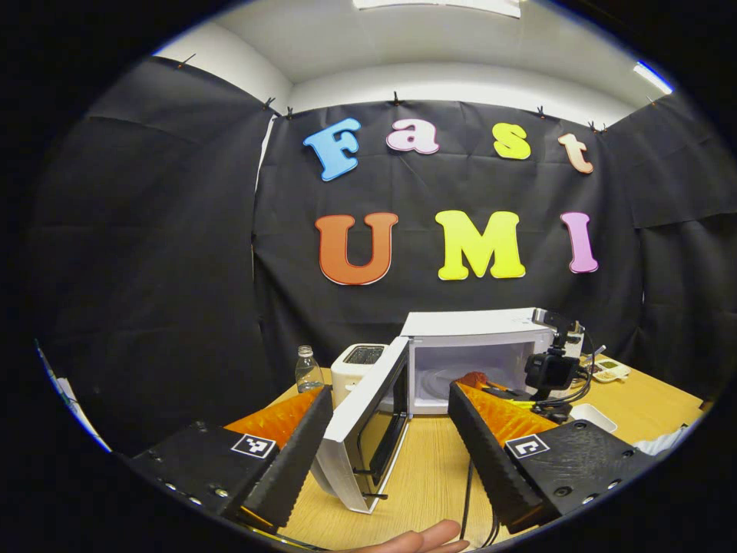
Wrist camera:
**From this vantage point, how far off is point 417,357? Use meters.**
It's about 0.540 m away.

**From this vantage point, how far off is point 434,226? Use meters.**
It's about 0.842 m away.

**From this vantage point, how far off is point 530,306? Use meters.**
It's about 0.742 m away.

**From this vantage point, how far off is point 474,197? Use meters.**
It's about 0.825 m away.

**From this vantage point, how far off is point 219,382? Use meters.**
It's about 0.668 m away.

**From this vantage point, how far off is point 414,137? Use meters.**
It's about 0.865 m away.

